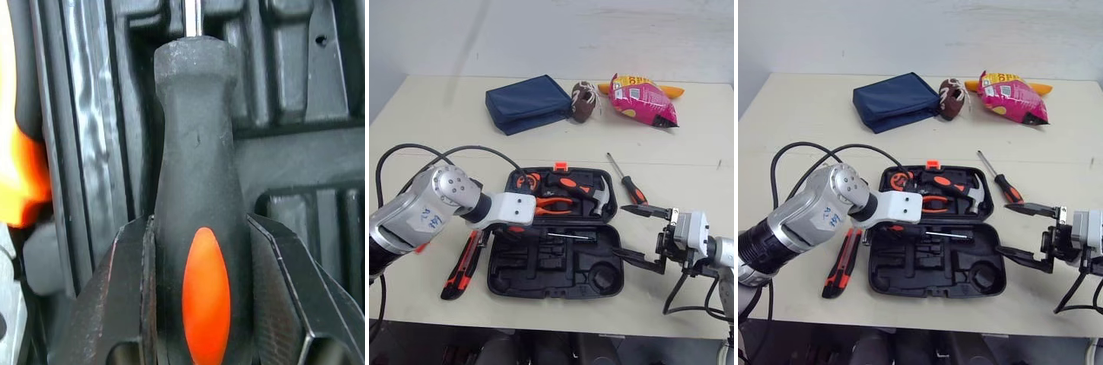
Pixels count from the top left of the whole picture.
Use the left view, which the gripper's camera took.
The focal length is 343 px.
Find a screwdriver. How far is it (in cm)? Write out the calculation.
Position in the image: (201, 261)
Edge pixels: (154, 209), (242, 207)
Size in the image = √((242 - 154)² + (209 - 207)²) = 88 px
Physical size ≈ 2.2 cm
Depth = focal length · physical size / size in the image = 343 · 2.2 / 88 = 8.6 cm
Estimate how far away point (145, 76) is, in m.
0.106
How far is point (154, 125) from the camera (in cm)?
10.7
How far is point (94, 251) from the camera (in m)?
0.101
